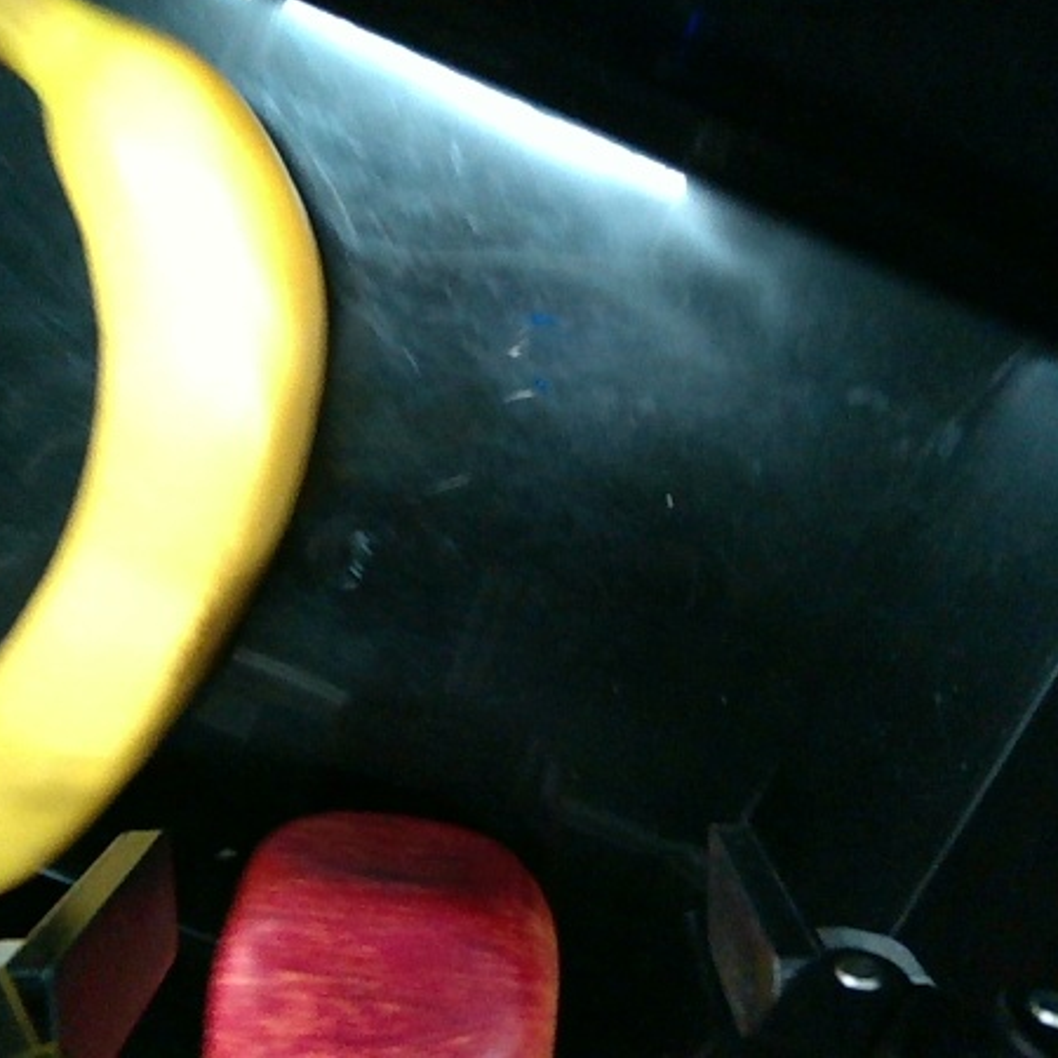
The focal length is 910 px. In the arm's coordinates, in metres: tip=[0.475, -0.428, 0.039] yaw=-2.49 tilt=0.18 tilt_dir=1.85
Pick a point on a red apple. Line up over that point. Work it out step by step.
Red apple: pixel (384, 936)
Going straight down, the gripper lands at: (471, 722)
Offset right in the picture ≈ -0.012 m
Offset up in the picture ≈ -0.020 m
Picture right, in the arm's axes = (cos(yaw), sin(yaw)) = (cos(-2.49), sin(-2.49)) = (-0.795, -0.606)
Picture up, in the arm's axes = (-sin(yaw), cos(yaw)) = (0.606, -0.795)
Move = offset right × picture right + offset up × picture up = -0.012 × (-0.795, -0.606) + (-0.020) × (0.606, -0.795) = (-0.003, 0.023) m
Goal = tip + move = (0.475, -0.428) + (-0.003, 0.023) = (0.472, -0.405) m
Length of the move = √((-0.003)² + 0.023²) = 0.023 m
Lined up before moving (within 0.02 m)? 0.023 ≥ 0.02, so no
